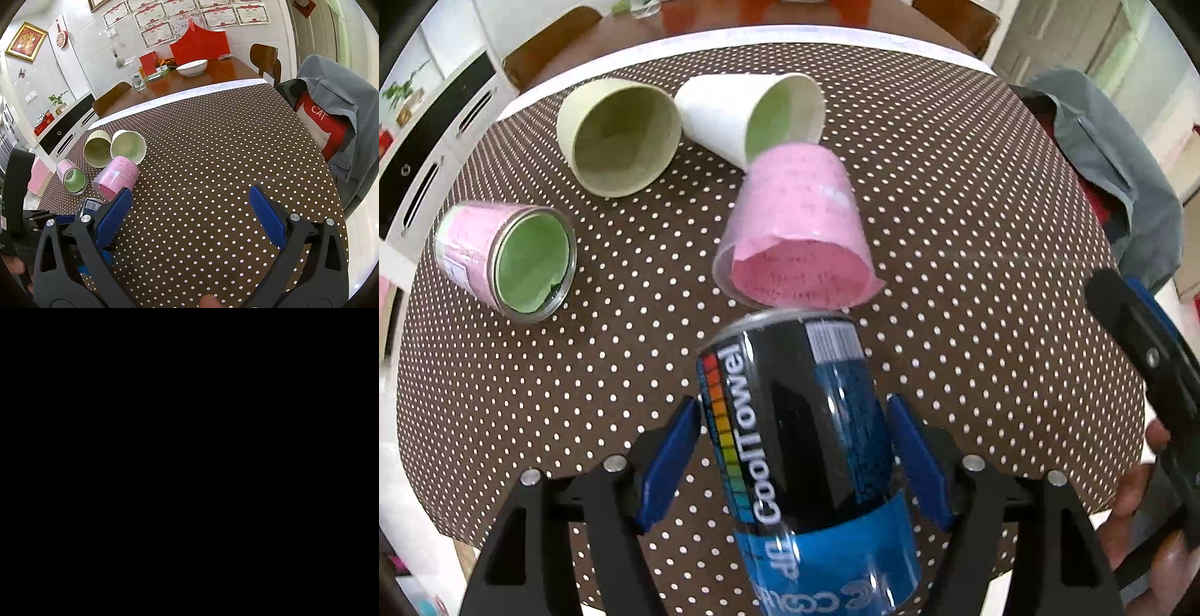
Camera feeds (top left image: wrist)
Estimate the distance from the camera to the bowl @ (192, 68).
0.631 m.
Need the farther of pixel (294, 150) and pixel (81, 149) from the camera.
Pixel (81, 149).
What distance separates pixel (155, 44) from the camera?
1.040 m.
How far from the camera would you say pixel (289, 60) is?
0.951 m.
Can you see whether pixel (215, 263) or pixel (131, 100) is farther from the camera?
Pixel (131, 100).
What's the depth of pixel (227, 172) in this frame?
0.211 m.
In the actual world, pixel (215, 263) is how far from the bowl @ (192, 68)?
0.719 m.
